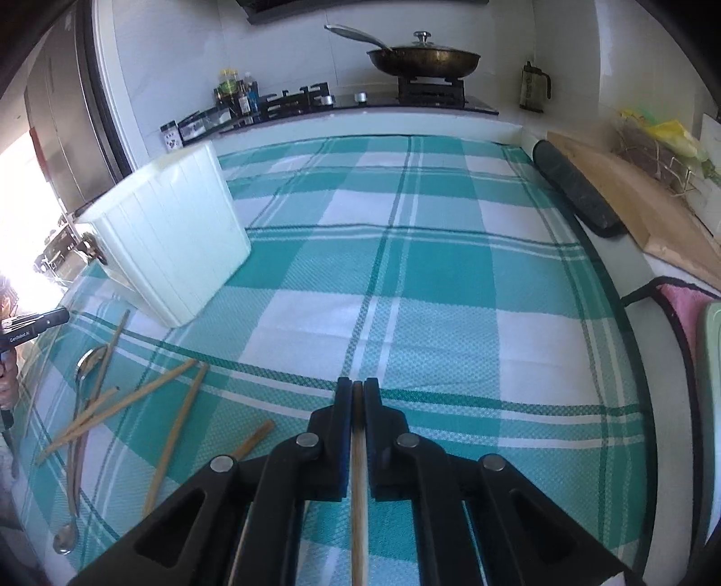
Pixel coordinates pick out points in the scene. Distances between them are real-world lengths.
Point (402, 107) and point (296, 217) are 43.9 cm apart.
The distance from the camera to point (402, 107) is 49.7 cm.
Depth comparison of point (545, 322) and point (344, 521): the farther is point (545, 322).
